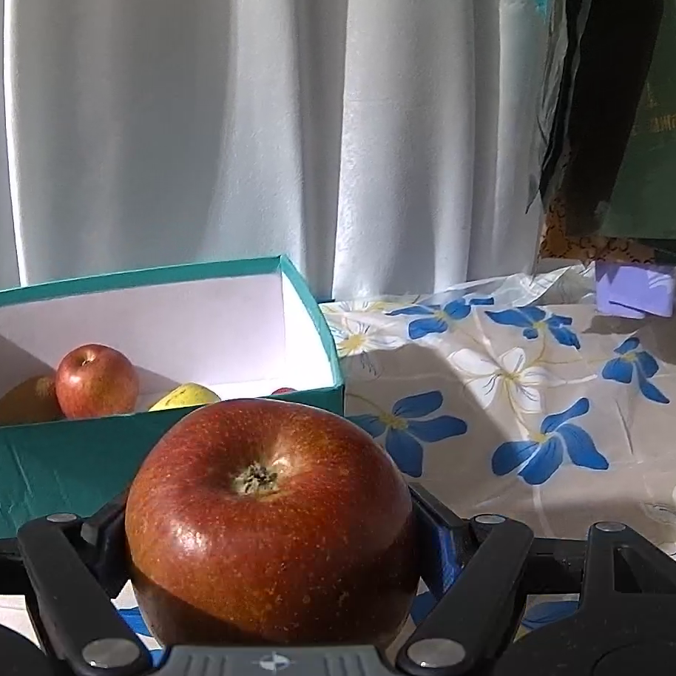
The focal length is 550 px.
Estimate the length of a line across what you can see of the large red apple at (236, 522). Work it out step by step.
True span: about 5.5 cm
Endpoints: (126, 522), (413, 522)
Span in the image = 413 - 126 = 287 px
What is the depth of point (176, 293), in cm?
42.4
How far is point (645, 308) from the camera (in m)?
0.378
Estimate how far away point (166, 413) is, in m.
0.236
